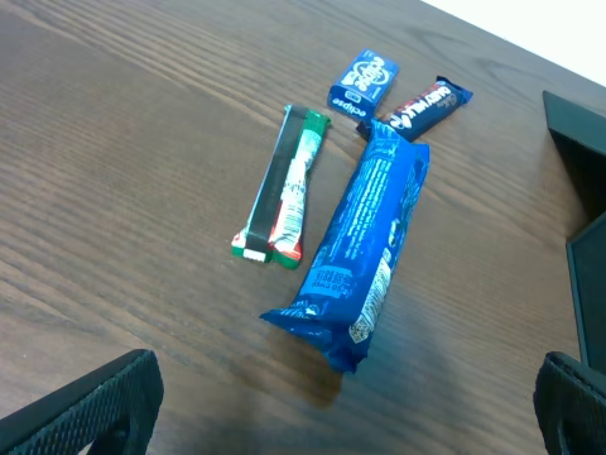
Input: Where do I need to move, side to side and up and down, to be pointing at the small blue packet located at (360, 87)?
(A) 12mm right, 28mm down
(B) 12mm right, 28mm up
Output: (B) 12mm right, 28mm up
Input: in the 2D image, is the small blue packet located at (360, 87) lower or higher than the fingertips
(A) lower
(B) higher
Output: (B) higher
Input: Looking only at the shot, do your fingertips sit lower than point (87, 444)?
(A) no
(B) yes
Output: (A) no
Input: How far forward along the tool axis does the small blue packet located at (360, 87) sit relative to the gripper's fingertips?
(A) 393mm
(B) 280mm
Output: (B) 280mm
